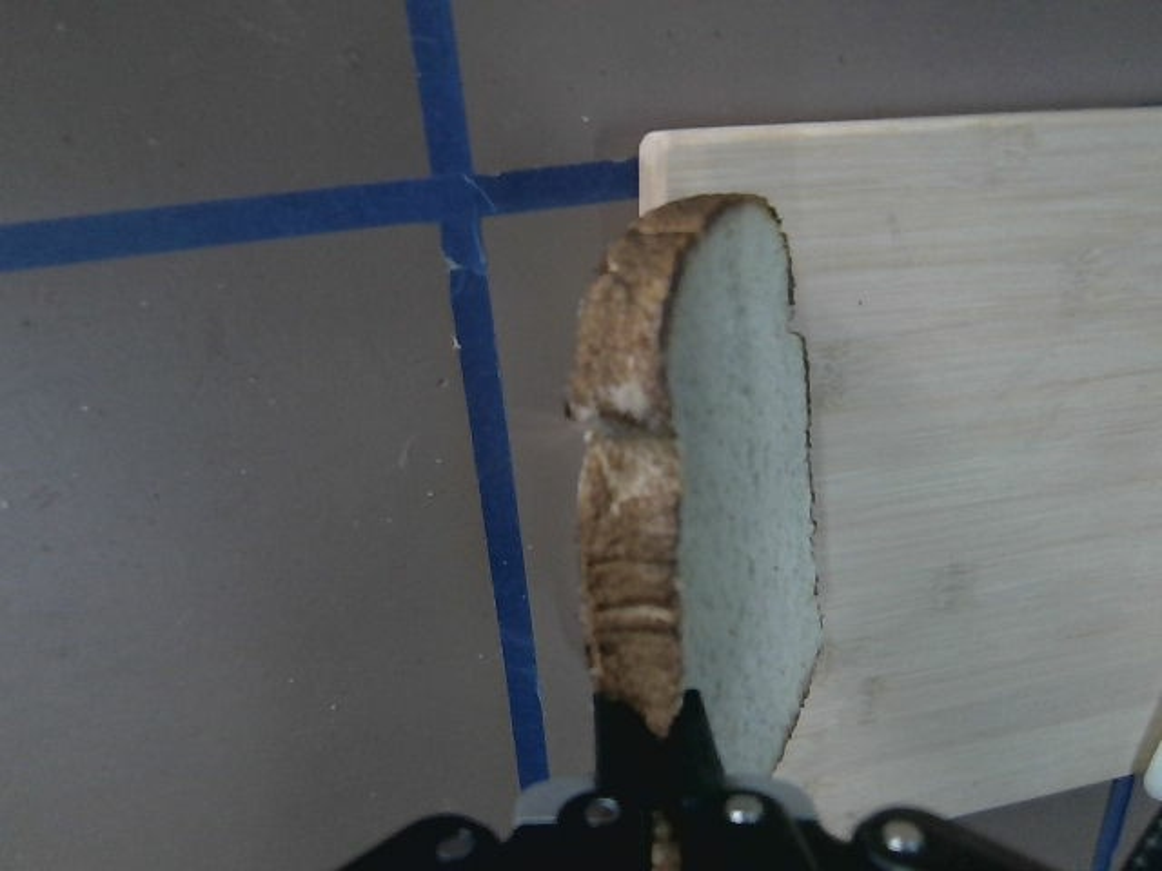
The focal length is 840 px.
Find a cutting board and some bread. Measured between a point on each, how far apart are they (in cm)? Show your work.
Cutting board: pixel (977, 254), depth ≈ 22.1 cm
Bread: pixel (687, 391), depth ≈ 13.7 cm
Difference in the image plane ≈ 9.5 cm
Depth difference = 22.1 − 13.7 = 8.4 cm
Straight-line distance = √(difference in the image plane² + depth difference²) = √(9.5² + 8.4²) = 12.7 cm
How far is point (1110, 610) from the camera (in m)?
0.281
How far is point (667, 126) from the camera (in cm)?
20.7
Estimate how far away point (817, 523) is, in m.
0.238
